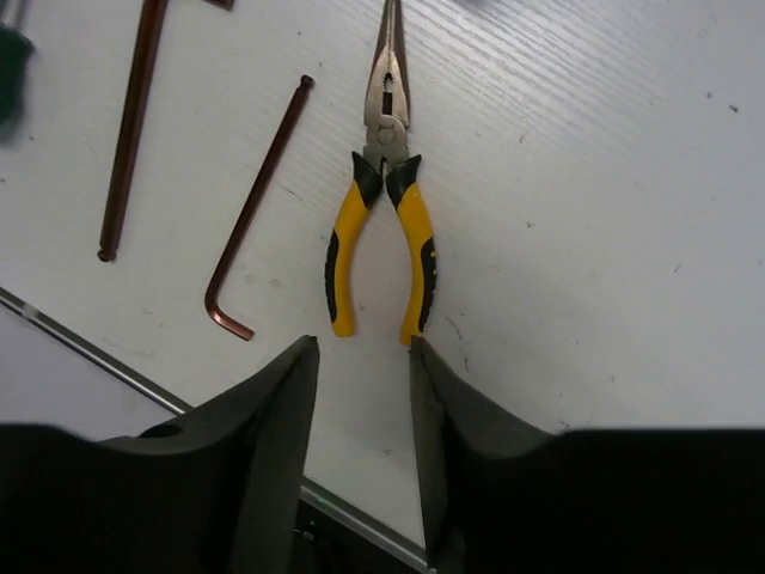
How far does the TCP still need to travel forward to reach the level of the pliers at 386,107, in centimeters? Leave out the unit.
12.4

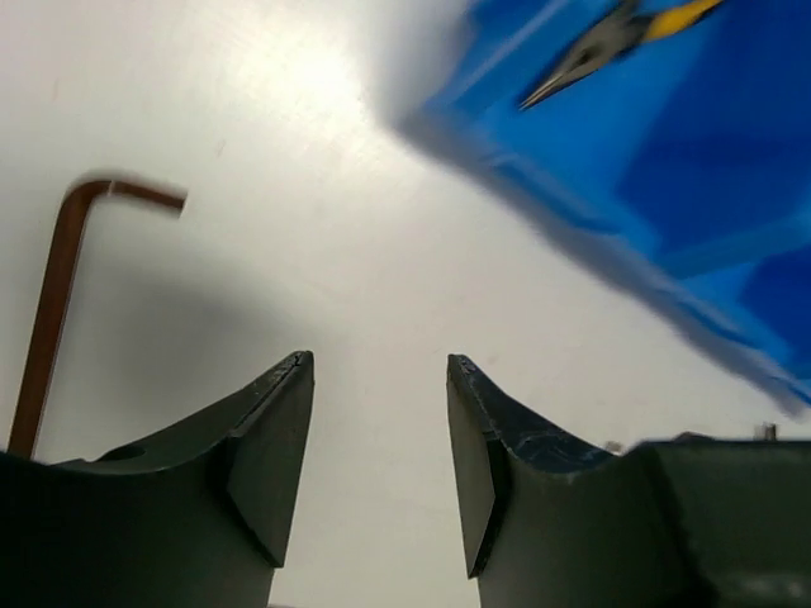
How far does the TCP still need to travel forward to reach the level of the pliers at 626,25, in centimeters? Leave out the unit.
20.5

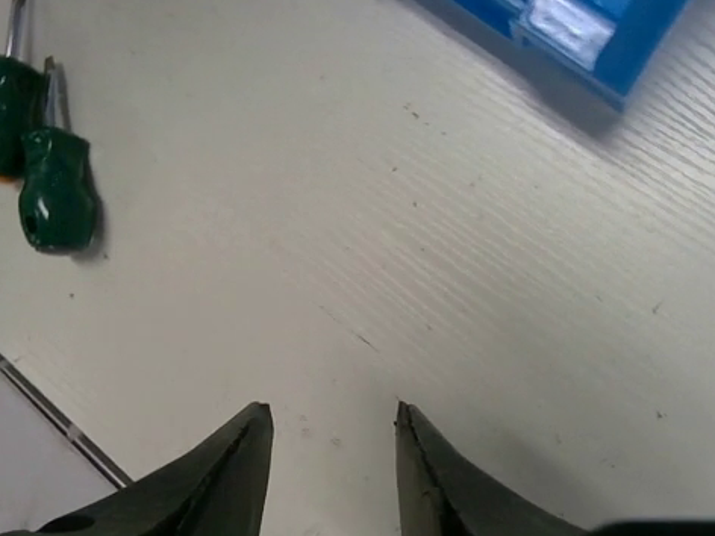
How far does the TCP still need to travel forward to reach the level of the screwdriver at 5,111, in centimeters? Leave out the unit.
18.9

